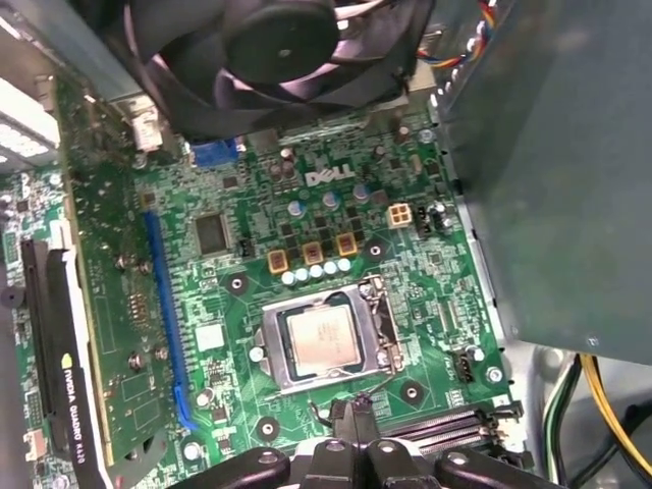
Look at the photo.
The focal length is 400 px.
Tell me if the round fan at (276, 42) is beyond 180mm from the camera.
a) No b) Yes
a

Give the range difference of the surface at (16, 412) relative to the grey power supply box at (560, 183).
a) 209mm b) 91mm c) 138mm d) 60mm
d

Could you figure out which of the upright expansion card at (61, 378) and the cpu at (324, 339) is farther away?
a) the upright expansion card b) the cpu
b

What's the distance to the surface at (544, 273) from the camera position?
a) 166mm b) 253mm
a

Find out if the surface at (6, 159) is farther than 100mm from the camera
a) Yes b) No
a

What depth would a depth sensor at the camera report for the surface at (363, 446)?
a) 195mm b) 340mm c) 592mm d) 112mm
d

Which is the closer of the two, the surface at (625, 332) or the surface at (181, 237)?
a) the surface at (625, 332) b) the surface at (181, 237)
a

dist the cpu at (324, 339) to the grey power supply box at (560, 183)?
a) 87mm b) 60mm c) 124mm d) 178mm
c

